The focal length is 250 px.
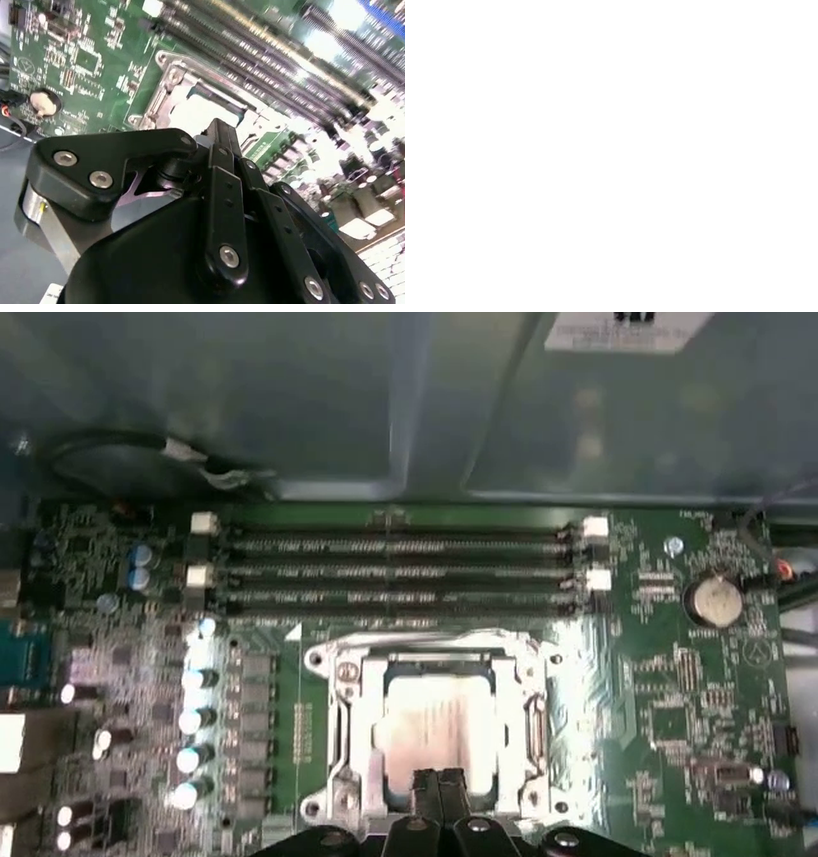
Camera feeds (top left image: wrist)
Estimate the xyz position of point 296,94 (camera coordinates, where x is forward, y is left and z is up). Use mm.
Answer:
(169, -65, 37)

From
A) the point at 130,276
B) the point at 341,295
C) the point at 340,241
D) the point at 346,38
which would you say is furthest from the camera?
the point at 346,38

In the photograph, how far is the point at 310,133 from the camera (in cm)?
18.8

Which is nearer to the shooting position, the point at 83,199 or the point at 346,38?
the point at 83,199

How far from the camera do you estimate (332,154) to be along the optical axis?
0.648ft

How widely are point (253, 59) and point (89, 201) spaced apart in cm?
13.1

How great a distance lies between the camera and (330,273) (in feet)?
0.301

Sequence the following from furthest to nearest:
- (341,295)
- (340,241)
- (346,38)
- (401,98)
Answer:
1. (401,98)
2. (346,38)
3. (340,241)
4. (341,295)

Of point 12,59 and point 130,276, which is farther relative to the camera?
point 12,59

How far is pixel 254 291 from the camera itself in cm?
6.7

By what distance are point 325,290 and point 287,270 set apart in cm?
1.1

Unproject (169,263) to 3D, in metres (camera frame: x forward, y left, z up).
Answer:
(0.064, 0.008, -0.029)

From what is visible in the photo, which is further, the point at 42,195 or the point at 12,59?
the point at 12,59

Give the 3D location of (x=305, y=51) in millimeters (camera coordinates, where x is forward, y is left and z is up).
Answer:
(153, -64, 60)

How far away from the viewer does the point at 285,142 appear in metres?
0.195

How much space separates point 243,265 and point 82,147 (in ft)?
0.200

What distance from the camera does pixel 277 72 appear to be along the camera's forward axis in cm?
16.2

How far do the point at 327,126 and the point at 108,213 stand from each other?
0.162 m

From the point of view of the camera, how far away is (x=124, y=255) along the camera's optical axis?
60mm

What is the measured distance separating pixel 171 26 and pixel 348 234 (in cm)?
20.9

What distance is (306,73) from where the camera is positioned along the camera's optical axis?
160 mm

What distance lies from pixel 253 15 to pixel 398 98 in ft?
0.367

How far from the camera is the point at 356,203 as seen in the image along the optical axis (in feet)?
0.686
